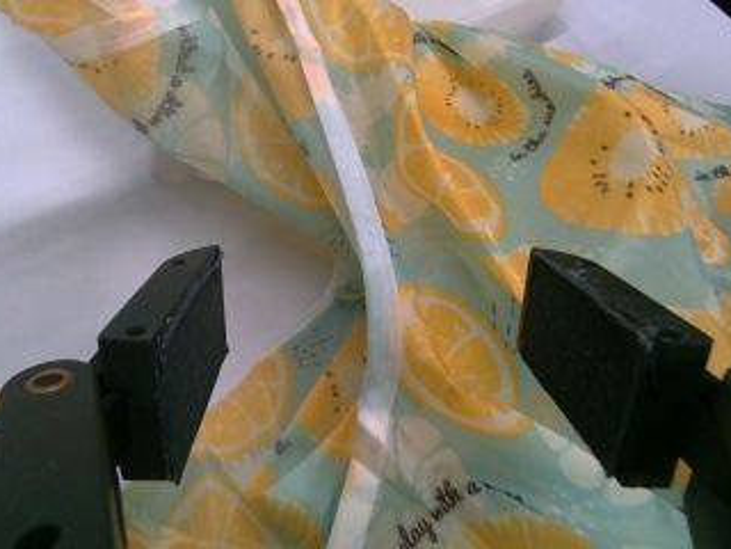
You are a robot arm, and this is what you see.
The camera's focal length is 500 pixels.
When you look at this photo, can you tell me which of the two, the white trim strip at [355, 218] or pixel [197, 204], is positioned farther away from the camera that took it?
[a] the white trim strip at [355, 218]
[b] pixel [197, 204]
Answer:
b
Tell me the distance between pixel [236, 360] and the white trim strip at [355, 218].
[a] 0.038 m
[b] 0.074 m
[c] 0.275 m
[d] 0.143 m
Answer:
b
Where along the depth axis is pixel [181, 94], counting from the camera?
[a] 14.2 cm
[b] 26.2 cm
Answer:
a
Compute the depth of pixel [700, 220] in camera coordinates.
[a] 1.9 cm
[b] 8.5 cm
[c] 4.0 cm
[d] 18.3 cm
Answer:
d
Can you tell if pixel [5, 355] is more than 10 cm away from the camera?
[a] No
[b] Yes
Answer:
b
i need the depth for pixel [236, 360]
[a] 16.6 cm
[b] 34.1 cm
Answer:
a
